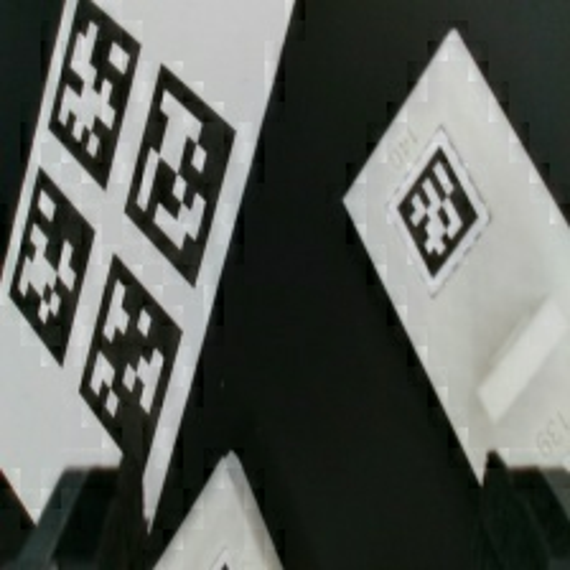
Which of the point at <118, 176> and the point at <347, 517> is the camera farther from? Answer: the point at <118, 176>
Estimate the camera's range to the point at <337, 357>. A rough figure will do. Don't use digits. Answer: seventeen centimetres
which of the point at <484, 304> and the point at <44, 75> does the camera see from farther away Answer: the point at <44, 75>
